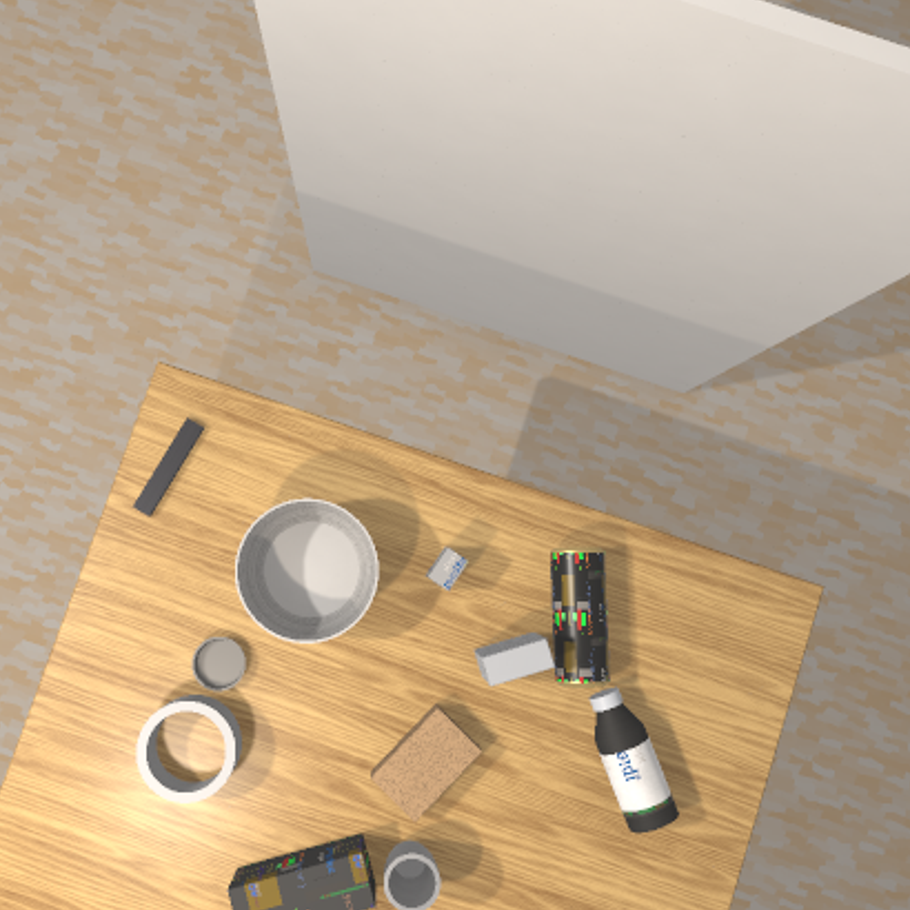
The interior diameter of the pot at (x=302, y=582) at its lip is 13.0 centimetres.
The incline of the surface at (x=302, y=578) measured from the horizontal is 0°.
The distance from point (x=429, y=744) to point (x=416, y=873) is 13.0 centimetres.
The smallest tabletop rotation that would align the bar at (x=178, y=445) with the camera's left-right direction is 60°.
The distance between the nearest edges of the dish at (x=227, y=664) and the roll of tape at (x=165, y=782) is 0.9 centimetres.
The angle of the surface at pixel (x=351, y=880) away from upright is 90°.
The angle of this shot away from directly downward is 7°.
